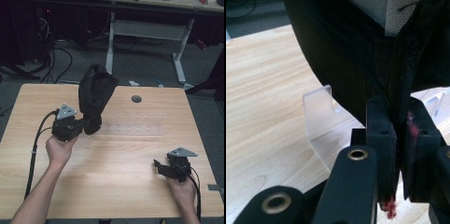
How far does pixel <429, 167> lie from the point of view of this shot, in inches?
=> 3.2 in, roughly.
Assess if pixel <348, 201> is at a larger distance from the camera than pixel <423, 177>.
=> No
What depth would a depth sensor at the camera report for pixel <415, 142>, in inches?
=> That's 3.1 in.
